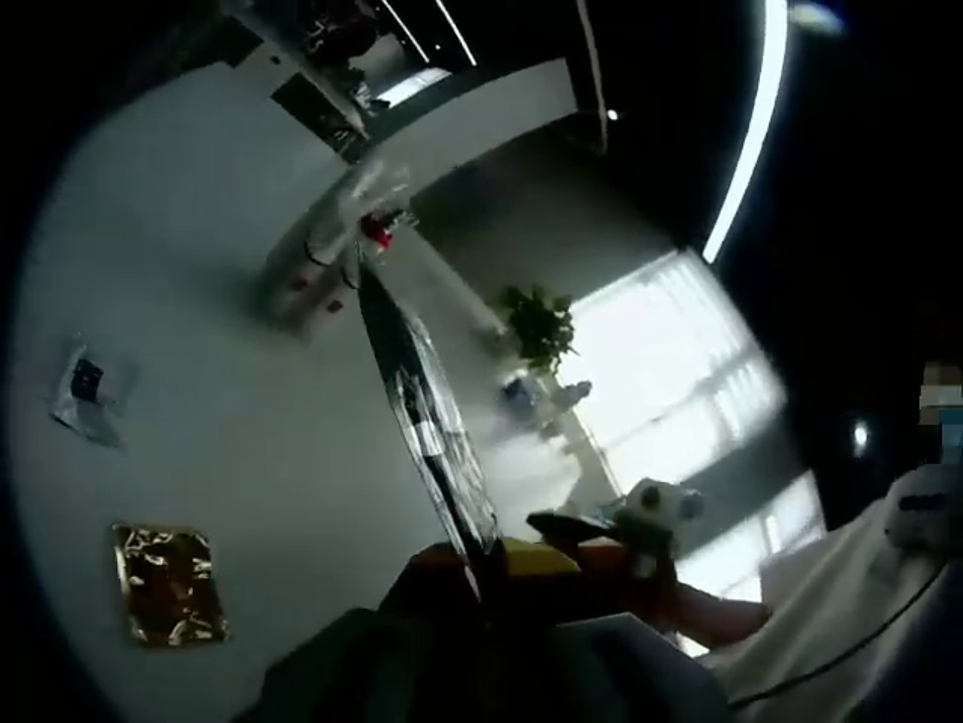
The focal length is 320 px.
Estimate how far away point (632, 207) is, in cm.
240.9
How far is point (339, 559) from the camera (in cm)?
19.2
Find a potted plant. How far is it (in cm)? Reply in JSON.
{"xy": [536, 317], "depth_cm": 118.0}
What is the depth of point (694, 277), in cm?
222.1
